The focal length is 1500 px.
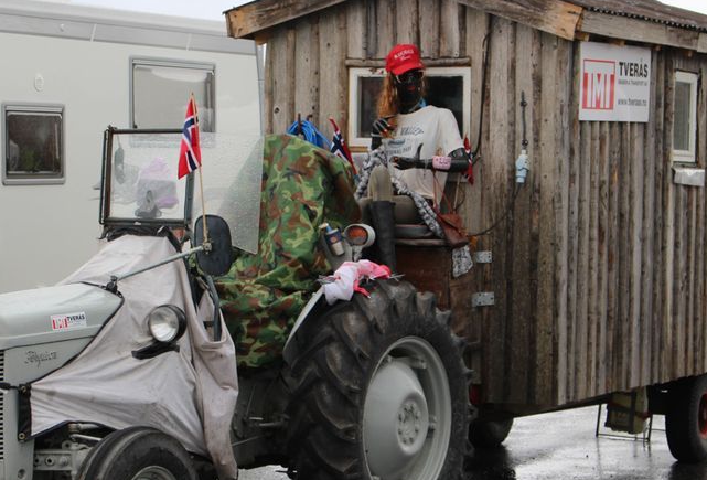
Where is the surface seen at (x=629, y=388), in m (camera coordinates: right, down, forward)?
(1.76, 0.95, 9.64)

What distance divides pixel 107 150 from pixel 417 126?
2.28 m

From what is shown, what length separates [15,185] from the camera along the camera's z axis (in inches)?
445

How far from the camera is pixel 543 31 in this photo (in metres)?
8.81

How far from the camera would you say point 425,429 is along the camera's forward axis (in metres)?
7.90

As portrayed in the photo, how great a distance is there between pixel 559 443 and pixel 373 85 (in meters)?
3.22

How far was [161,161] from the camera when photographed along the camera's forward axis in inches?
290

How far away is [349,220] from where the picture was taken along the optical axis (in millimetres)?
8049

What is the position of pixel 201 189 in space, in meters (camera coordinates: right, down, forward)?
(-0.70, -0.23, 6.85)

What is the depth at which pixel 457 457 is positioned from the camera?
7.98 m

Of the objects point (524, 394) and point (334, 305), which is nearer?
point (334, 305)

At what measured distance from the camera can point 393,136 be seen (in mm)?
9168

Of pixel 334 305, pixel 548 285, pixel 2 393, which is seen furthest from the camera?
pixel 548 285

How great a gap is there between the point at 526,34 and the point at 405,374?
7.66ft

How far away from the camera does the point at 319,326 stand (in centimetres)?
739

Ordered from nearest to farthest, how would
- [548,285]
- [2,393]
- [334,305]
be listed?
[2,393]
[334,305]
[548,285]

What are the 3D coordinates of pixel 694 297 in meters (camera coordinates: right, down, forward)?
(2.33, 0.39, 10.32)

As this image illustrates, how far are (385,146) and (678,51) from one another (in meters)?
2.19

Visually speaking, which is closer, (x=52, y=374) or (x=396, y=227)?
(x=52, y=374)

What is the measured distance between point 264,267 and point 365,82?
2449 millimetres

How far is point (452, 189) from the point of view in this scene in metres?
9.16

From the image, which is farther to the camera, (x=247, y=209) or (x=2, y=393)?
(x=247, y=209)

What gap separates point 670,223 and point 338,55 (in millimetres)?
2451
